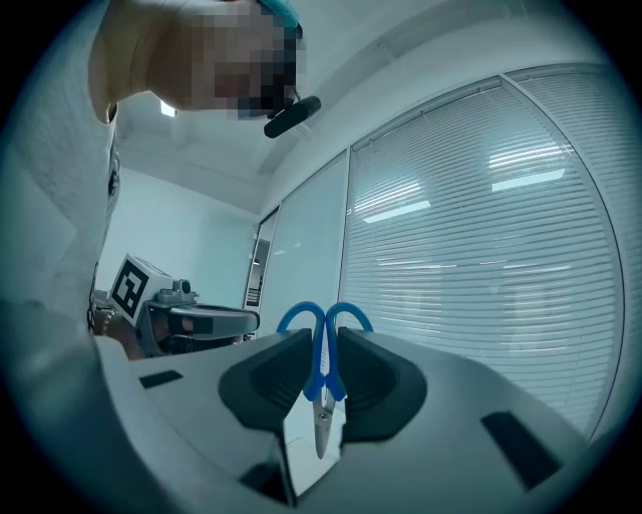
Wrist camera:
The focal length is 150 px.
> In this photo, does the spot at pixel (238, 158) lie less than 200 inches from the point the shot was taken from?
yep
> Estimate, in the real 3D scene, the distance from the spot at pixel (445, 238) to the spot at pixel (433, 142).
19.5 inches
> Distance from camera: which is greater, the spot at pixel (281, 169) or the spot at pixel (445, 238)?
the spot at pixel (281, 169)
> Who's farther from the camera here, the spot at pixel (232, 140) or the spot at pixel (447, 206)?
the spot at pixel (232, 140)
